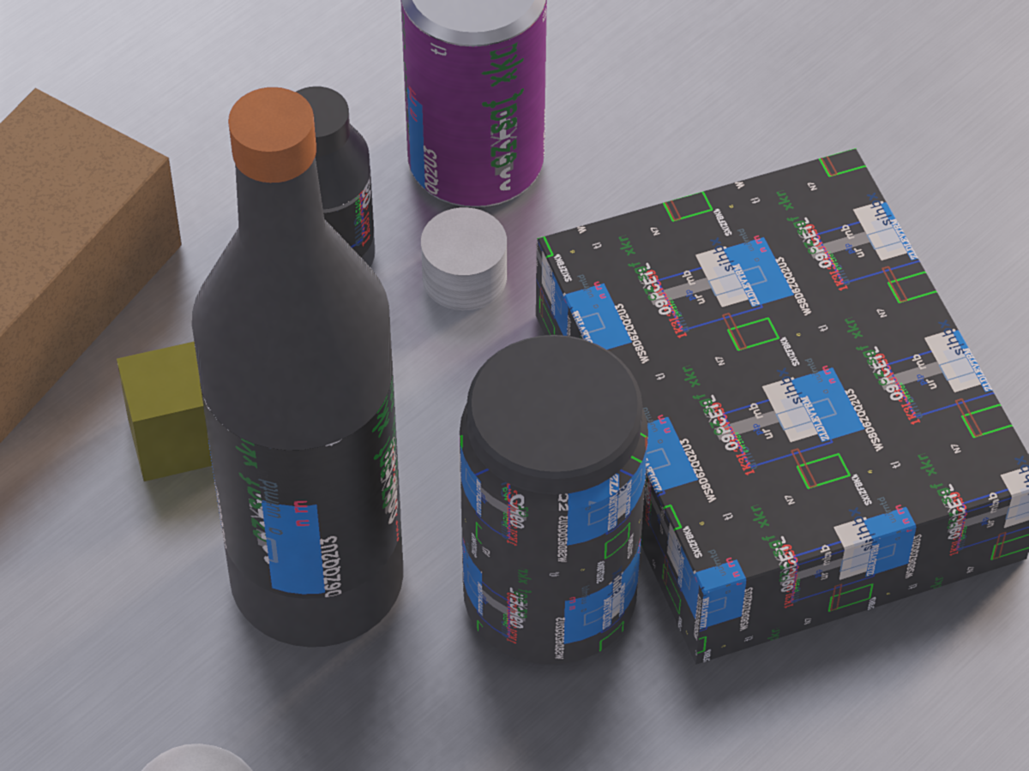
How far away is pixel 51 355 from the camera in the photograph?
130.1cm

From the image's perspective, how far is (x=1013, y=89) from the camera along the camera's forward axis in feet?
4.667

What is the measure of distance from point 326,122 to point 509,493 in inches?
9.08

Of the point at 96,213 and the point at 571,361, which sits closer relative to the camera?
the point at 571,361

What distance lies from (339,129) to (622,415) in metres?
0.226

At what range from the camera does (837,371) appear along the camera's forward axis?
1249 mm

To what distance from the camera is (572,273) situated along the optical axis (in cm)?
128.0

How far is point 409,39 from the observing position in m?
1.303

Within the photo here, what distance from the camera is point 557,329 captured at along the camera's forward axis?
130.3cm

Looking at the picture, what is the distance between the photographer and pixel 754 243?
4.233 ft

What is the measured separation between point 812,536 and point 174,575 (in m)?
0.279

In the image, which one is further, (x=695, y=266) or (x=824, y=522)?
(x=695, y=266)

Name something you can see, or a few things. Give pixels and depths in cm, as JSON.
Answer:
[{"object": "bottle", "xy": [298, 396], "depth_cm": 108.6}, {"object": "can", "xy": [474, 97], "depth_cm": 130.9}]

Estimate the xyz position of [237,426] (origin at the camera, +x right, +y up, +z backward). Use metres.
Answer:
(-0.107, -0.016, -1.112)

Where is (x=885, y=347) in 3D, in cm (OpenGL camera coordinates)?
(16.2, 1.7, -125.7)

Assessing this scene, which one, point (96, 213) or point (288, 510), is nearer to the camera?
point (288, 510)

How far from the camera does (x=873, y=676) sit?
1229 millimetres

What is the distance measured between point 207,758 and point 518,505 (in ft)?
0.525
